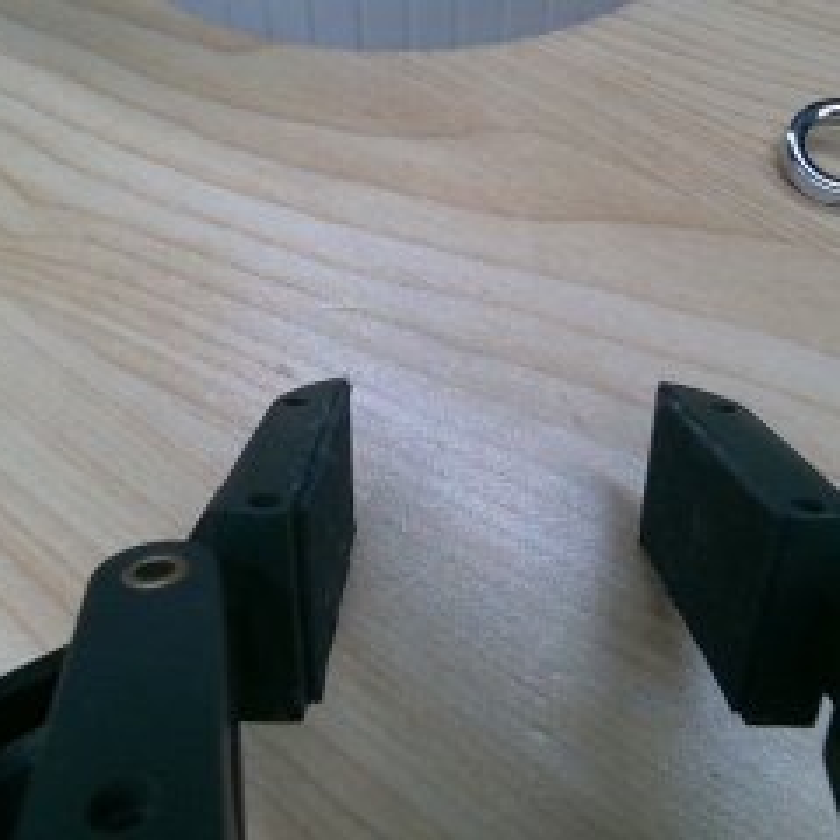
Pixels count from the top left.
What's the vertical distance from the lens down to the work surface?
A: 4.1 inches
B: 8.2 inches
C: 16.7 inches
A
